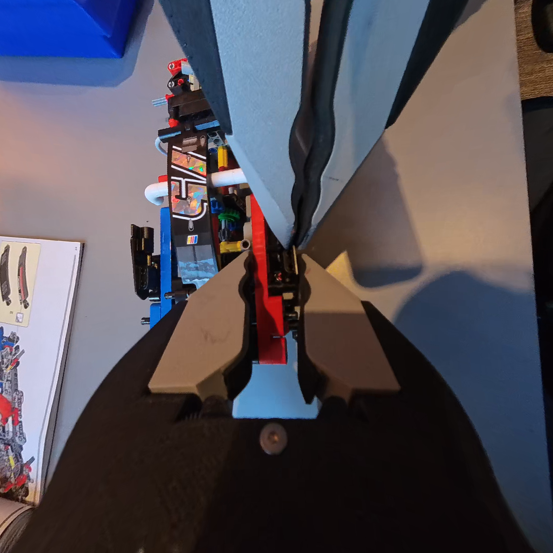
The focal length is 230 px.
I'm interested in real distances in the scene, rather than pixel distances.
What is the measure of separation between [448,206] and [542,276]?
12.1 centimetres

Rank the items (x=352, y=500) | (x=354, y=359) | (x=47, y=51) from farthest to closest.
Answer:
(x=47, y=51)
(x=354, y=359)
(x=352, y=500)

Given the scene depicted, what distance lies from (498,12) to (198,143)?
9.16 inches

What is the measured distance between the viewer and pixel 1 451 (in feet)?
0.73

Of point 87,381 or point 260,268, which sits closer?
point 260,268

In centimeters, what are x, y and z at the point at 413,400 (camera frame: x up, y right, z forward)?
(-3.2, 3.6, 6.1)

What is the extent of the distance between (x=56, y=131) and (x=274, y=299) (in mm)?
311

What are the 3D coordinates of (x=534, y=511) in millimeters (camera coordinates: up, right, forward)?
(-140, 153, 138)

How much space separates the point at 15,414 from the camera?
0.22m

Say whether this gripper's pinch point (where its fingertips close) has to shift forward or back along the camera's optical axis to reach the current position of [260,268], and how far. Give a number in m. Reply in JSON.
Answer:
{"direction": "back", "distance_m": 0.018}

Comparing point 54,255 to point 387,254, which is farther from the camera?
point 54,255

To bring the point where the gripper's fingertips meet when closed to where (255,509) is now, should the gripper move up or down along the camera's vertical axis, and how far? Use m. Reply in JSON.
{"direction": "down", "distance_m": 0.056}

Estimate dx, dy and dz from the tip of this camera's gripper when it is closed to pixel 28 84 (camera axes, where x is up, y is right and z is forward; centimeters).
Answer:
(20.3, -28.1, 11.1)

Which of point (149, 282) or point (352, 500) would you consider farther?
point (149, 282)

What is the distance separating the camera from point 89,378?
8.44 inches

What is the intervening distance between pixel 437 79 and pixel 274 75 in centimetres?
17.6

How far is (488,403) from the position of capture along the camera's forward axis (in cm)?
14.7

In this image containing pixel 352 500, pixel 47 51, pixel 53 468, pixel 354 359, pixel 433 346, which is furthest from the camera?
pixel 47 51

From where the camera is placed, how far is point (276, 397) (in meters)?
0.18

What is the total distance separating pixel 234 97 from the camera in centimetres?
7.2

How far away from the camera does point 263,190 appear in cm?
9.7

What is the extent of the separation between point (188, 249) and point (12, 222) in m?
0.27

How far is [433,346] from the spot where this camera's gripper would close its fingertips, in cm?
12.3

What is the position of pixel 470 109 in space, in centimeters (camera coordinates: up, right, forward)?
(11.8, 13.7, 16.4)

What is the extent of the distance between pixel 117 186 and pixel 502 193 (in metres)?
0.32

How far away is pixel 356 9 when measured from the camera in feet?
0.21

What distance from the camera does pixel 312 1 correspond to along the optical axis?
0.20m
